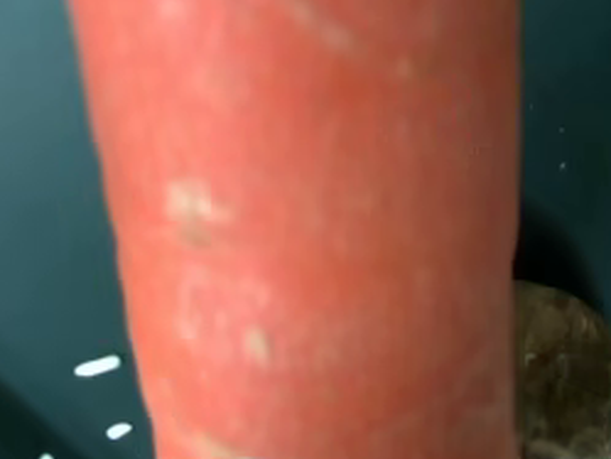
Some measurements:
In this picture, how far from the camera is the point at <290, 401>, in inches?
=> 2.3 inches.
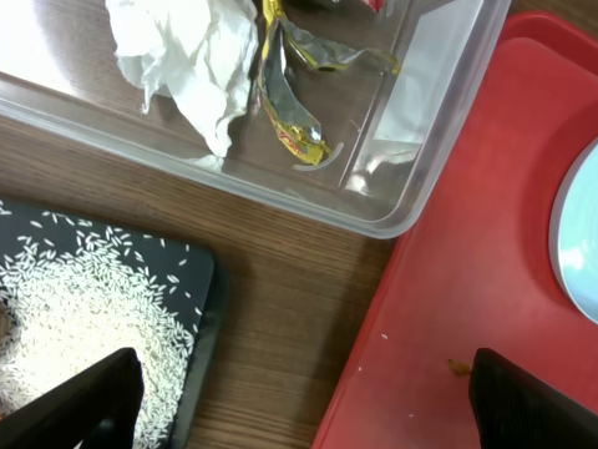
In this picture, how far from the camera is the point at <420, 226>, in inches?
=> 11.8 inches.
